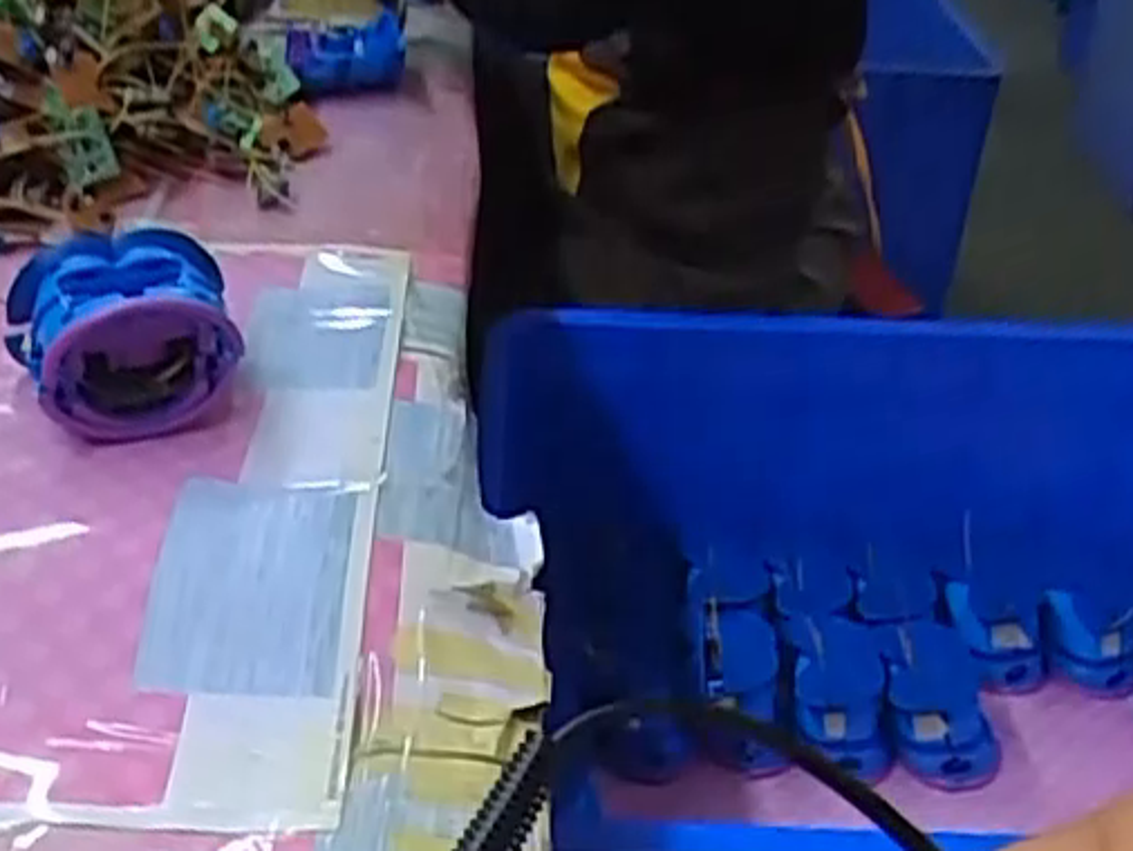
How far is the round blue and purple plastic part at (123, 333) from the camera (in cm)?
57.0
